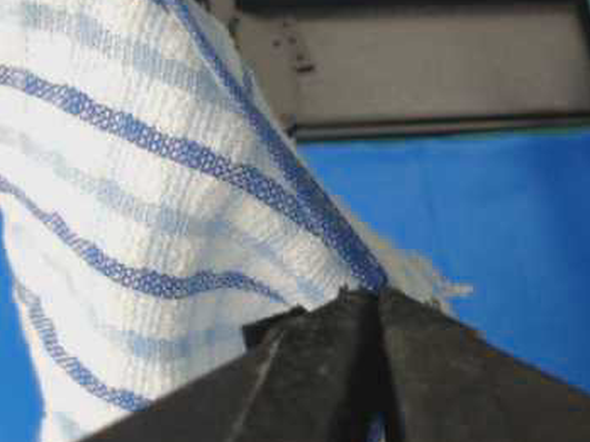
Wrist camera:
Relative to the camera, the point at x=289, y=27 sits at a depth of 0.81 m.
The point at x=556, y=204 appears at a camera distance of 0.73 m.
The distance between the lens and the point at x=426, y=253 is 0.70 m.
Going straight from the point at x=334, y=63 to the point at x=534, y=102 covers 0.15 m.
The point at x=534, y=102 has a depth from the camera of 0.78 m.
